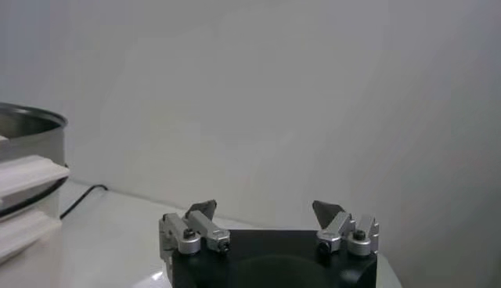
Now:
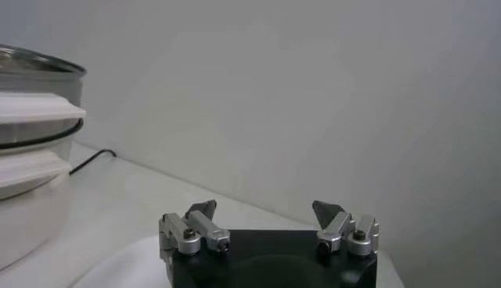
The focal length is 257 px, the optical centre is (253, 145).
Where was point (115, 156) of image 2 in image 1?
[107, 189]
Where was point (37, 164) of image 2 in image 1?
[25, 228]
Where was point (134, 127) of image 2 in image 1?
[122, 160]
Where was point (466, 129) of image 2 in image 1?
[444, 129]
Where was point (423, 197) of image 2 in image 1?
[412, 198]
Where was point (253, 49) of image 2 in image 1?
[231, 72]
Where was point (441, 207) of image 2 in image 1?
[430, 205]
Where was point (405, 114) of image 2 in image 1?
[385, 121]
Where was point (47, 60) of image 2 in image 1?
[26, 111]
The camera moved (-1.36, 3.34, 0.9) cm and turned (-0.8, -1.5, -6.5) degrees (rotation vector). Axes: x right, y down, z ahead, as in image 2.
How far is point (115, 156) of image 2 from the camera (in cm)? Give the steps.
In image 1: (107, 189)
Lens distortion: small
Without the rotation = (107, 189) rotated by (0.8, 1.5, 6.5) degrees = (112, 169)
Parallax in y = 169 - 156 = 13 px
Pixels from centre = 169 - 145 = 24 px
Depth = (focal length * move down - pixels from centre * move ahead) / parallax = (257 * 3.34 - 24 * 0.9) / 13 = (858.38 - 21.6) / 13 = 836.78 / 13 = 64.4 cm
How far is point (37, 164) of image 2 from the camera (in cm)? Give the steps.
In image 1: (25, 228)
Lens distortion: small
Without the rotation = (25, 228) rotated by (0.8, 1.5, 6.5) degrees = (30, 197)
Parallax in y = 197 - 164 = 33 px
Pixels from centre = 197 - 145 = 52 px
Depth = (focal length * move down - pixels from centre * move ahead) / parallax = (257 * 3.34 - 52 * 0.9) / 33 = (858.38 - 46.8) / 33 = 811.58 / 33 = 24.6 cm
